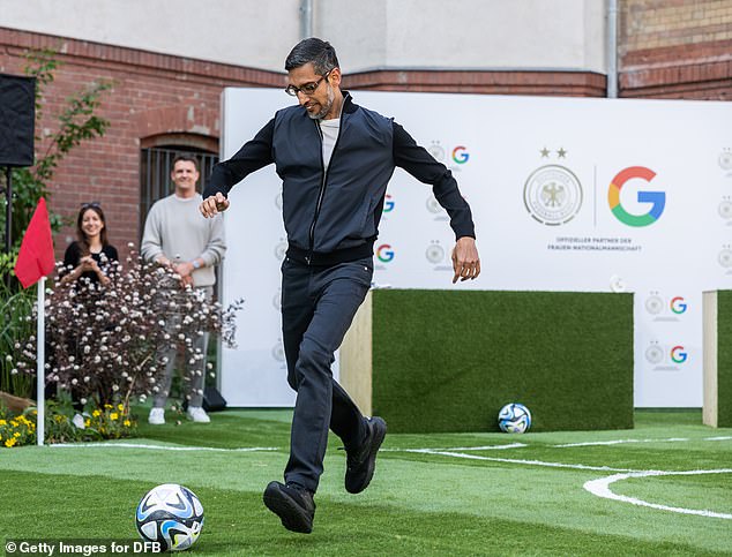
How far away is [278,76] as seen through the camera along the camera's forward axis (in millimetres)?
16953

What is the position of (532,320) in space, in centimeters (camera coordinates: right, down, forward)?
(125, 31, 1038)

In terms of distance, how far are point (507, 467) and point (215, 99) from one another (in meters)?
9.70

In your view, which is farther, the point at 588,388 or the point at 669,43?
the point at 669,43

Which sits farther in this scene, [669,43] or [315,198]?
[669,43]

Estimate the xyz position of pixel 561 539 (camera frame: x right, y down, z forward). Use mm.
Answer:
(713, 951, 5031)

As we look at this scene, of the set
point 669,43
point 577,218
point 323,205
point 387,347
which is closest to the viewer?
point 323,205

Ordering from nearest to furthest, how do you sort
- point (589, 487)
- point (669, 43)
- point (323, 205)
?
point (323, 205), point (589, 487), point (669, 43)

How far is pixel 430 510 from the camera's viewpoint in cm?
579

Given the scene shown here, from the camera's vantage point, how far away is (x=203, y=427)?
34.9ft

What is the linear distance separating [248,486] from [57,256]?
868cm

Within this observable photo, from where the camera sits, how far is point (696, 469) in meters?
7.57

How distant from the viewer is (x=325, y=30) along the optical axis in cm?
1681

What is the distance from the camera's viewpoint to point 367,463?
5.93 metres

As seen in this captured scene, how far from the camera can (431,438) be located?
31.6ft

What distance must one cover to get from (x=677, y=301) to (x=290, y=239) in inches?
325

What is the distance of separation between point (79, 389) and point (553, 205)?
5.20m

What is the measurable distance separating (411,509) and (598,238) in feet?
25.1

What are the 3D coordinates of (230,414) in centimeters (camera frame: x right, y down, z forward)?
(-120, 121, 1224)

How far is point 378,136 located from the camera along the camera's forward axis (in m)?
5.70

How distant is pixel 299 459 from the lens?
201 inches

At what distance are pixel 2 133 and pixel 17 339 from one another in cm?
177

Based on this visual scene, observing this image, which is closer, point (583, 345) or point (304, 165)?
point (304, 165)
